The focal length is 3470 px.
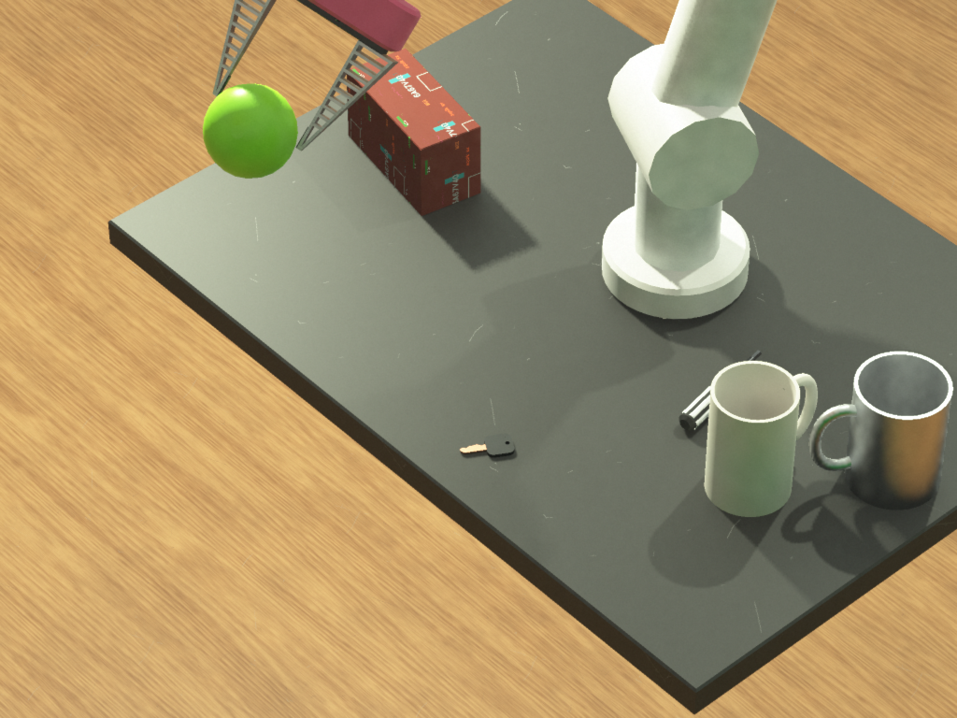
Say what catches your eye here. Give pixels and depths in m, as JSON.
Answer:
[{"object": "mug", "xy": [754, 436], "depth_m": 2.773}, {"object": "key", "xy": [492, 446], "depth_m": 2.890}]

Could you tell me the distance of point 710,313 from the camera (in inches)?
118.48

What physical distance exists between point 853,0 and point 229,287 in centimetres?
199.4

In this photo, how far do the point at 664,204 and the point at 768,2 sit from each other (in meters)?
0.22

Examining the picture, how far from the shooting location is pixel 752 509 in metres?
2.83

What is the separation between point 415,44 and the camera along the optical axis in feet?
15.63

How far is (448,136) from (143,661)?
108.1 centimetres

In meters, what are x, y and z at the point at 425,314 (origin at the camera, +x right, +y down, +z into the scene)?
(-0.046, -0.039, 3.014)

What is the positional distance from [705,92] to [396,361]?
354mm

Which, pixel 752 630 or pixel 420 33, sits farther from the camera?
pixel 420 33

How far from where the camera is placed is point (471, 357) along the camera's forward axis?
9.758 ft

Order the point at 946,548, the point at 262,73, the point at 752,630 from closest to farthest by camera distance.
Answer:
the point at 752,630 < the point at 946,548 < the point at 262,73

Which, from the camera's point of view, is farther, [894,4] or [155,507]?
[894,4]

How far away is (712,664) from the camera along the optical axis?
107.03 inches

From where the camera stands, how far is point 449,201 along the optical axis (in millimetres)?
3116

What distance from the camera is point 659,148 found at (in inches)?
113.26

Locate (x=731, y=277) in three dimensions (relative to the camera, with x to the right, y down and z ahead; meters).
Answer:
(0.219, -0.071, 3.001)

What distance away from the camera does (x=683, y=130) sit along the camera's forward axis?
2.87 meters
